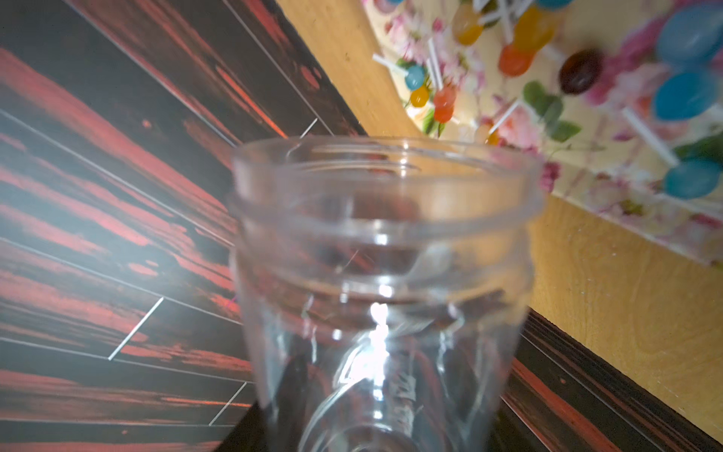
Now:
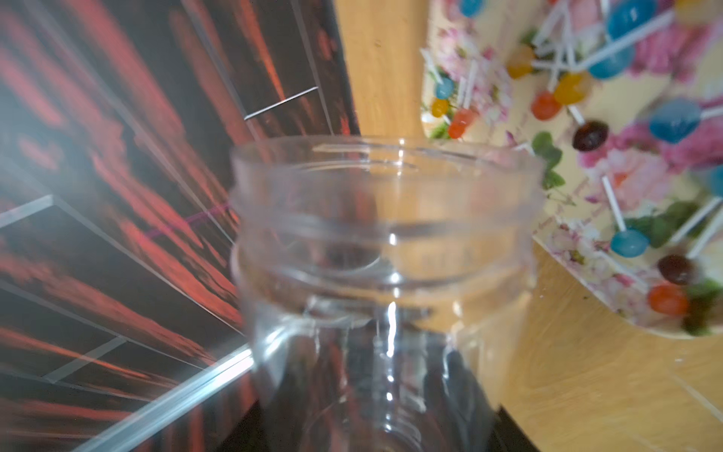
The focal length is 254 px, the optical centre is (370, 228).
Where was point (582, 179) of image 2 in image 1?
[599, 118]
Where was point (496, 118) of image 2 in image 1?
[476, 86]
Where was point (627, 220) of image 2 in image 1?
[679, 150]
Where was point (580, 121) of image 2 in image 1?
[560, 60]
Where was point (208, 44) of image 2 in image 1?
[217, 132]
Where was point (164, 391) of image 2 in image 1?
hidden
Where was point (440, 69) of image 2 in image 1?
[402, 61]
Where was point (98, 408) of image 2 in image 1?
hidden
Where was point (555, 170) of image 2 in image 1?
[563, 118]
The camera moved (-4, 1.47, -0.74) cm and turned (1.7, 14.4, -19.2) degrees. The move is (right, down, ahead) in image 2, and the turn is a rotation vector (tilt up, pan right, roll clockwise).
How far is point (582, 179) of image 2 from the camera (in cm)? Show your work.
Match in image 1: (599, 118)
Lens distortion: small
Corrected for the turn = (599, 118) rotated by (-1.7, -14.4, 19.2) degrees = (519, 202)
Parallax in x = 519 − 582 = -63 px
Pixels from centre = 519 − 370 = 149 px
Depth = (focal length × move right − pixels from centre × move ahead) ÷ parallax = (254 × (-4) − 149 × (-0.74)) ÷ (-63) = (-1016 − (-110.26)) ÷ (-63) = -905.74 ÷ (-63) = 14.4 cm
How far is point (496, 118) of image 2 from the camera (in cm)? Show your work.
Match in image 1: (476, 86)
Lens distortion: small, but non-square pixels can throw off triangulation
Depth ≈ 16.8 cm
